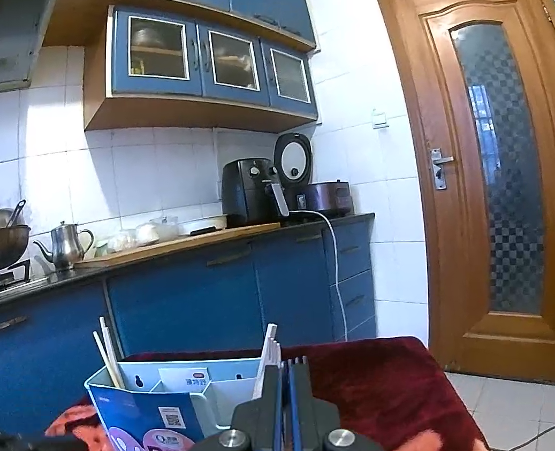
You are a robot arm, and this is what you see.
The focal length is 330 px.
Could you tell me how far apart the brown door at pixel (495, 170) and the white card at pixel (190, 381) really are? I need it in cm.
135.1 cm
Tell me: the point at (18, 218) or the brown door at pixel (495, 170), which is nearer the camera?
The point at (18, 218) sits closer.
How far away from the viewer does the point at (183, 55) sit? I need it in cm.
I'd say 110.9 cm.
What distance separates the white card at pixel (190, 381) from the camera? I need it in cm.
That's 29.6 cm.
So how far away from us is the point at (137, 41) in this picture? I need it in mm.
About 974 mm from the camera.
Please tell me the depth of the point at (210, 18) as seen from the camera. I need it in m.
It's roughly 1.186 m from the lens.
